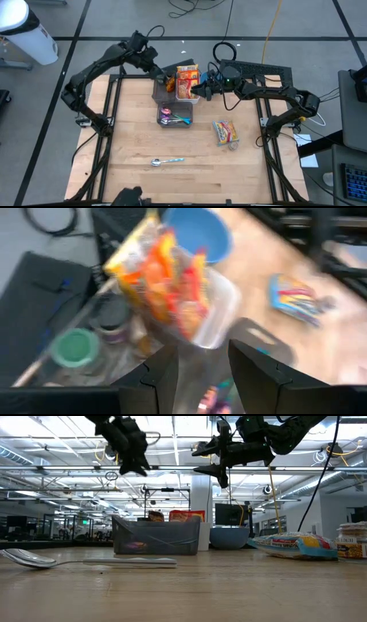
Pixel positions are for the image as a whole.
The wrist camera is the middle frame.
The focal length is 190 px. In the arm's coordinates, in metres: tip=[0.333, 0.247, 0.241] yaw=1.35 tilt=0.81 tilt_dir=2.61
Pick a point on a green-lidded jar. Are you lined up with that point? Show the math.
Green-lidded jar: at (74, 346)
Where the gripper would land if lowered vertically: (148, 377)
Error right in the picture ≈ -0.097 m
Error up in the picture ≈ 0.021 m
Picture right, in the arm's axes = (cos(yaw), sin(yaw)) = (cos(1.35), sin(1.35)) = (0.219, 0.976)
Picture up, in the arm's axes = (-sin(yaw), cos(yaw)) = (-0.976, 0.219)
Move = error right · picture right + error up · picture up = -0.097 · (0.219, 0.976) + 0.021 · (-0.976, 0.219) = (-0.042, -0.090) m
Goal = tip + move = (0.333, 0.247) + (-0.042, -0.090) = (0.291, 0.157) m
Length of the move = √((-0.042)² + (-0.090)²) = 0.099 m
Lined up (within 0.02 m)? 0.099 ≥ 0.02, so no
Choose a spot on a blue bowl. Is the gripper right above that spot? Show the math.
Blue bowl: at (200, 231)
Where the gripper would land if lowered vertically: (148, 377)
Error right in the picture ≈ 0.090 m
Error up in the picture ≈ 0.322 m
Picture right, in the arm's axes = (cos(yaw), sin(yaw)) = (cos(1.35), sin(1.35)) = (0.219, 0.976)
Picture up, in the arm's axes = (-sin(yaw), cos(yaw)) = (-0.976, 0.219)
Move = error right · picture right + error up · picture up = 0.090 · (0.219, 0.976) + 0.322 · (-0.976, 0.219) = (-0.295, 0.158) m
Goal = tip + move = (0.333, 0.247) + (-0.295, 0.158) = (0.038, 0.405) m
Length of the move = √((-0.295)² + 0.158²) = 0.335 m
Lined up (within 0.02 m)? 0.335 ≥ 0.02, so no
